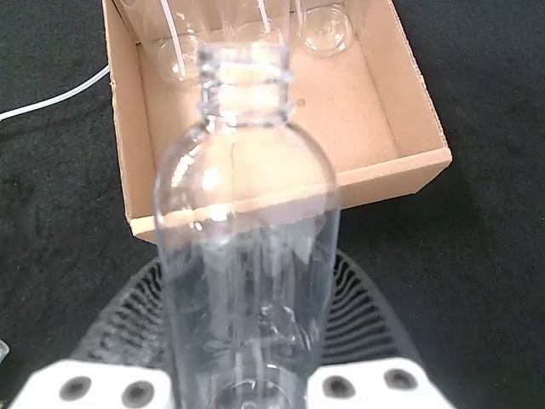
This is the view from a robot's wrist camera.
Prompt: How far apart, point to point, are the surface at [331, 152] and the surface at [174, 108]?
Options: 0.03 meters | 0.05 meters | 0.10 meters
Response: 0.10 meters

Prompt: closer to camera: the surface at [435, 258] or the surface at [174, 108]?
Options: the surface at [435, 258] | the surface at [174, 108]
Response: the surface at [435, 258]

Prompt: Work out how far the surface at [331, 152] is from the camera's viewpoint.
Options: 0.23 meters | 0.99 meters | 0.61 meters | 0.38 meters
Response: 0.23 meters

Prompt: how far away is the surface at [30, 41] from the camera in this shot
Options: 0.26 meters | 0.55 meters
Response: 0.26 meters

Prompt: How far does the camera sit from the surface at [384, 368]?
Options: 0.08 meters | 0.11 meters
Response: 0.08 meters

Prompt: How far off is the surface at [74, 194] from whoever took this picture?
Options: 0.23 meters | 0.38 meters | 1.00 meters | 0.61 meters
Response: 0.23 meters

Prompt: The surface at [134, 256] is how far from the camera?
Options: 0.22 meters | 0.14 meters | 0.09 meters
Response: 0.22 meters

